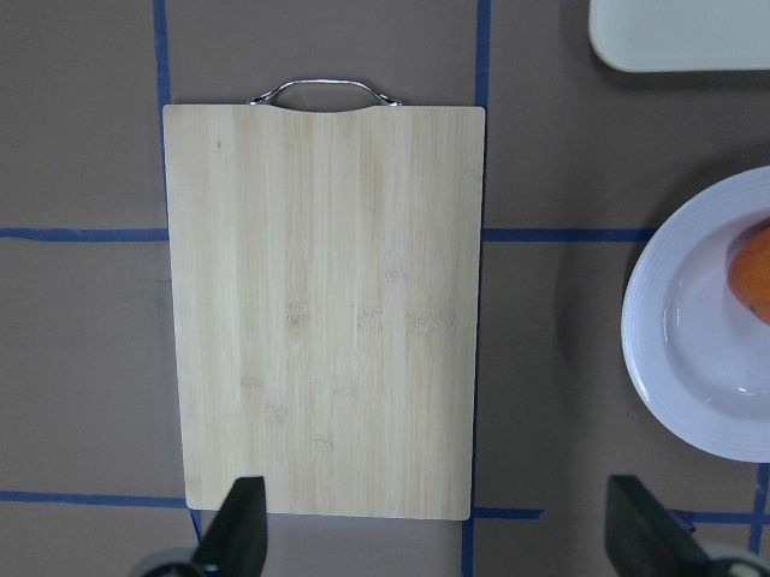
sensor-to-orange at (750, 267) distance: 381 millimeters
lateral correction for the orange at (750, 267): Right
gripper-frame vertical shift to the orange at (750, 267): Up 50 millimeters
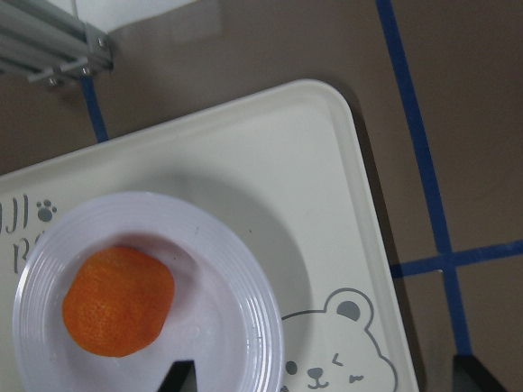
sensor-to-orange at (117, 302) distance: 265 millimeters
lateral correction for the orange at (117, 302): Left
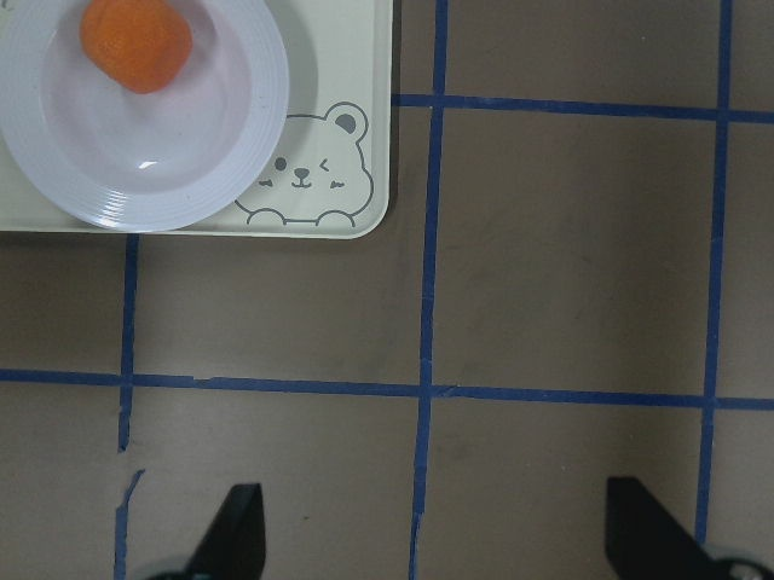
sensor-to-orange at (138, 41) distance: 388 millimeters
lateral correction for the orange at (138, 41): Left
